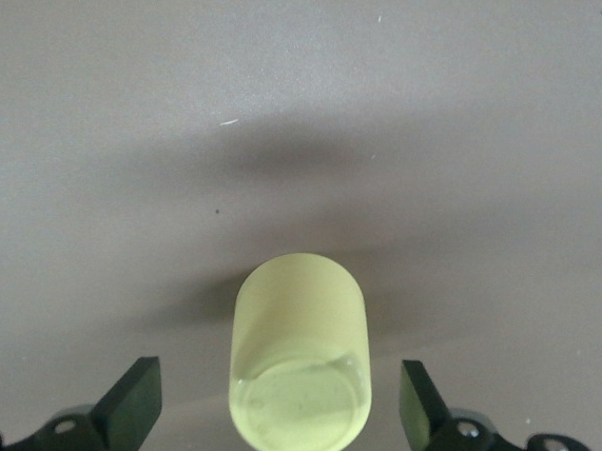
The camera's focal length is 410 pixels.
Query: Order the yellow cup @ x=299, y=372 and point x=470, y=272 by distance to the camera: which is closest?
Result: yellow cup @ x=299, y=372
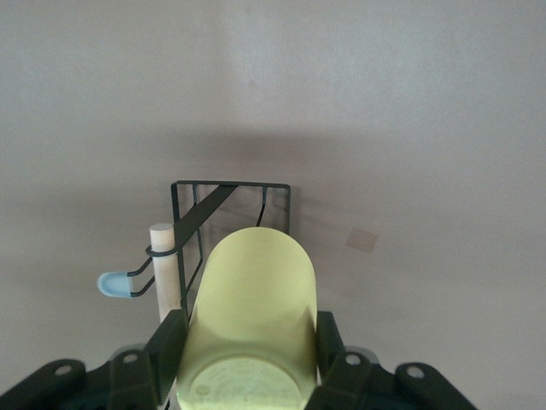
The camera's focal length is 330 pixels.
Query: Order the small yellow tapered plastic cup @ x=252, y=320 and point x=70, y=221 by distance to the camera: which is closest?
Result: small yellow tapered plastic cup @ x=252, y=320
